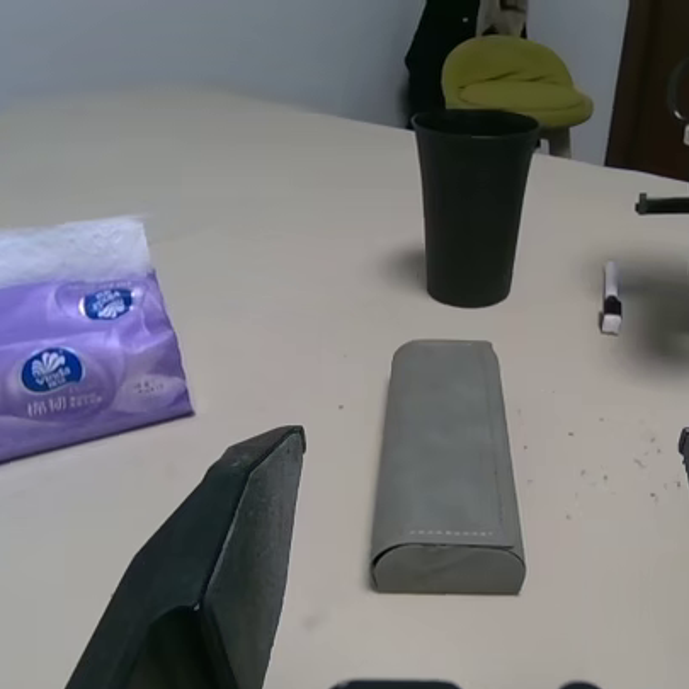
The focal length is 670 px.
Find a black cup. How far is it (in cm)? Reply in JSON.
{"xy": [473, 152], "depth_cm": 39.1}
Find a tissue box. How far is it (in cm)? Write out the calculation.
Position in the image: (24, 370)
Edge pixels: (20, 285), (54, 447)
Apparent size = √((54 - 20)² + (447 - 285)²) = 166 px
Actual size ≈ 7.8 cm
Depth = focal length × actual size / apparent size = 670 × 7.8 / 166 = 31.5 cm
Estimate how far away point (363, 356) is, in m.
0.409
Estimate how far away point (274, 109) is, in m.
1.003
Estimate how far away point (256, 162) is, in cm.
75.1
